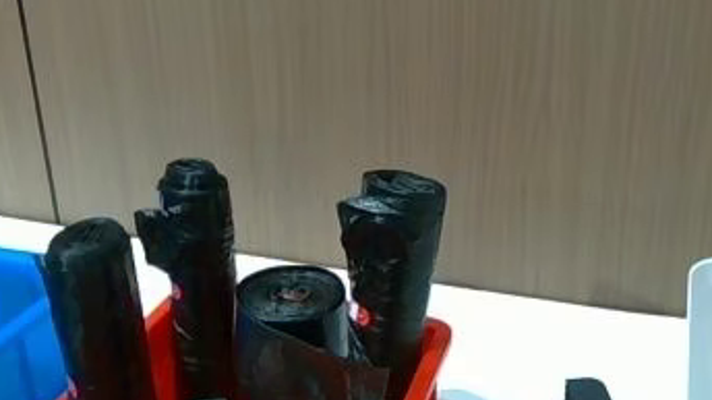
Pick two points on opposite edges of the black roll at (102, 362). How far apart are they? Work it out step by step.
True size ≈ 3.7 cm
Endpoints: (66, 367), (148, 356)
Size in the image = √((148 − 66)² + (367 − 356)²) = 83 px
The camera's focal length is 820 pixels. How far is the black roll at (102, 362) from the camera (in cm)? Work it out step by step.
Depth = focal length × true size / size in the image = 820 × 3.7 / 83 = 36.6 cm
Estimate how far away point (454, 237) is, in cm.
64.3
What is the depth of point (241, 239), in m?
0.71
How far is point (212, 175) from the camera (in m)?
0.46
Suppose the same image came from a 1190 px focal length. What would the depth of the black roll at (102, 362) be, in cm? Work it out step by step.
Depth = focal length × true size / size in the image = 1190 × 3.7 / 83 = 53.0 cm
